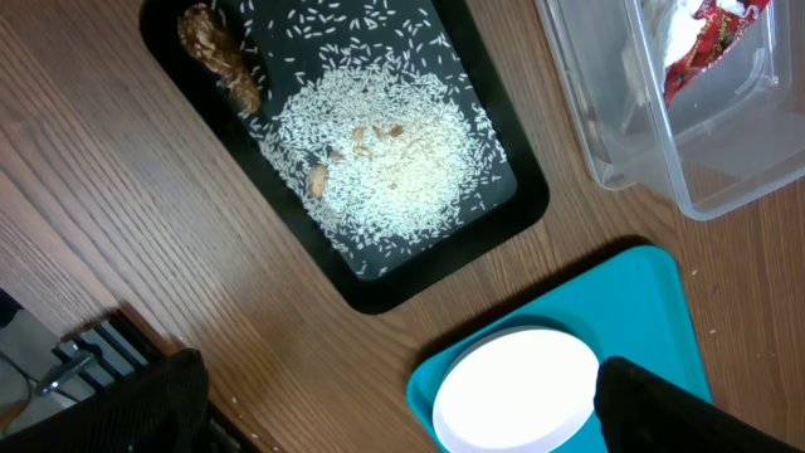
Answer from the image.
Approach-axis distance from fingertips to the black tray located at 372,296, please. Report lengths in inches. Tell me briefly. That'd be 9.0 inches.
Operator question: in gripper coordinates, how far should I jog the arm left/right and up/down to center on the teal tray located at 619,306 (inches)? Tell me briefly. You'd move 9.0 inches to the right and 7.6 inches down.
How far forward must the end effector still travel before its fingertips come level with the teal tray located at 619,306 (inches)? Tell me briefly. I'd say 11.1 inches.
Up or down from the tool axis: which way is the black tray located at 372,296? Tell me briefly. It's down in the gripper's frame.
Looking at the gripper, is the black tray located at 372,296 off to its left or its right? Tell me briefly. Left, no doubt.
